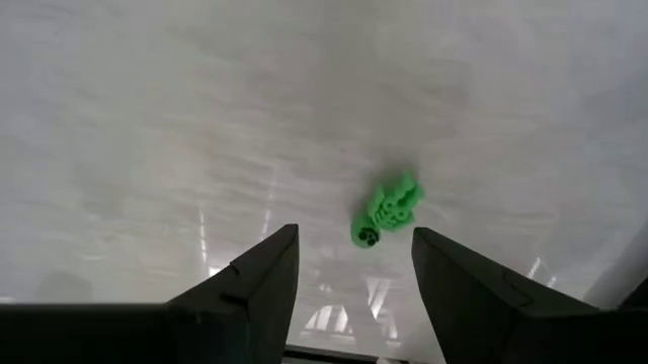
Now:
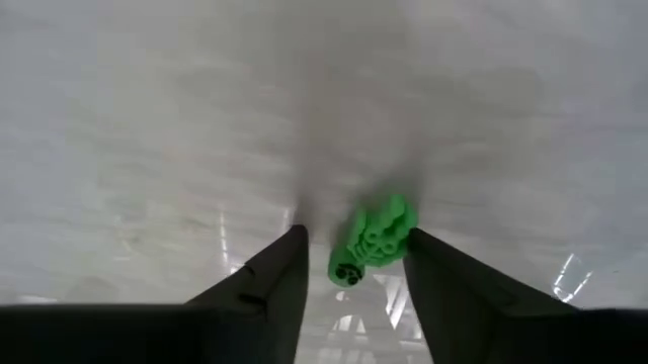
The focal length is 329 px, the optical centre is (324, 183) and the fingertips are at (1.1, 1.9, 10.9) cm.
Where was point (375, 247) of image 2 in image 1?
[390, 214]
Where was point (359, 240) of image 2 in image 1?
[379, 208]
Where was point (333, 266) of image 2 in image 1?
[356, 230]
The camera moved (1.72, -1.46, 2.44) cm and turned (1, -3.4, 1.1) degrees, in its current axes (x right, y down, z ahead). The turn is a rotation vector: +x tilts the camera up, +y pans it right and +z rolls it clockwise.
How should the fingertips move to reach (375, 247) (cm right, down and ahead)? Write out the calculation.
Same point in image 1: (390, 214)
Lens distortion: small
Corrected for the turn = (390, 214) rotated by (-1, 3.4, -1.1) degrees = (411, 219)
Disparity in x = 411 - 375 = 36 px
Pixels from centre = 411 - 324 = 87 px
Depth = (focal length * move right - pixels from centre * move ahead) / disparity = (329 * 1.72 - 87 * 2.44) / 36 = (565.88 - 212.28) / 36 = 353.6 / 36 = 9.8 cm
Right of the camera = (x - centre x) * depth / focal length = (375 - 324) * 9.8 / 329 = 1.5 cm
Down from the camera = (y - centre y) * depth / focal length = (247 - 183) * 9.8 / 329 = 1.9 cm
Offset = (right, down, depth) - fingertips = (1.5, 1.9, 9.8) - (1.1, 1.9, 10.9) = (0.4, 0.0, -1.1) cm
Would the fingertips close on that exact spot? yes
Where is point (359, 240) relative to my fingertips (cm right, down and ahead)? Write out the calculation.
Same point in image 1: (379, 208)
Lens distortion: small
Corrected for the turn = (379, 208) rotated by (-1, 3.4, -1.1) degrees = (400, 213)
Disparity in x = 400 - 359 = 41 px
Pixels from centre = 400 - 324 = 76 px
Depth = (focal length * move right - pixels from centre * move ahead) / disparity = (329 * 1.72 - 76 * 2.44) / 41 = (565.88 - 185.44) / 41 = 380.44 / 41 = 9.3 cm
Right of the camera = (x - centre x) * depth / focal length = (359 - 324) * 9.3 / 329 = 1.0 cm
Down from the camera = (y - centre y) * depth / focal length = (240 - 183) * 9.3 / 329 = 1.6 cm
Offset = (right, down, depth) - fingertips = (1.0, 1.6, 9.3) - (1.1, 1.9, 10.9) = (-0.1, -0.3, -1.6) cm
Would the fingertips close on that exact spot? yes
